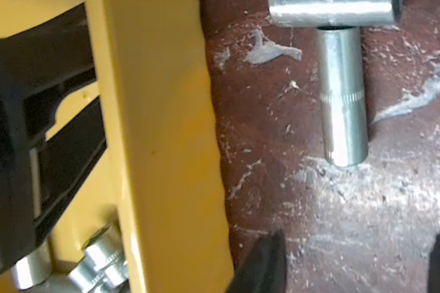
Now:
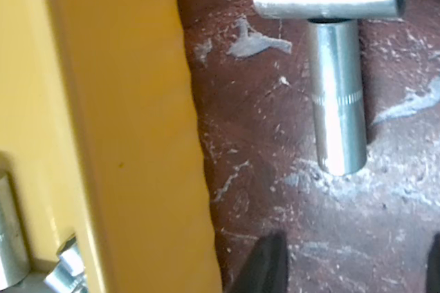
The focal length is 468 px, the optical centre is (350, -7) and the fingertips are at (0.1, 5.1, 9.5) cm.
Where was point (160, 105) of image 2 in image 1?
[185, 110]
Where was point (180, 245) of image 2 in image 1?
[198, 241]
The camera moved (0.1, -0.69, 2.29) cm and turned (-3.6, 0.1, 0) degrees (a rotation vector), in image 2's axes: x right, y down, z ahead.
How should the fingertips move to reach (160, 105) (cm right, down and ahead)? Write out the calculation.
Match in image 1: (185, 110)
Lens distortion: small
With the camera's turn undone = (185, 110) rotated by (3.6, -0.1, 0) degrees = (186, 79)
Parallax in x = 186 - 160 = 26 px
Pixels from centre = 186 - 350 = -164 px
Depth = (focal length * move right - pixels from centre * move ahead) / parallax = (468 * 0.1 - (-164) * 2.29) / 26 = (46.8 - (-375.56)) / 26 = 422.36 / 26 = 16.2 cm
Right of the camera ~ -6.6 cm
Down from the camera ~ 3.7 cm
Offset = (right, down, depth) - fingertips = (-6.6, 3.7, 16.2) - (0.1, 5.1, 9.5) = (-6.7, -1.4, 6.7) cm
Would the fingertips close on that exact spot? no
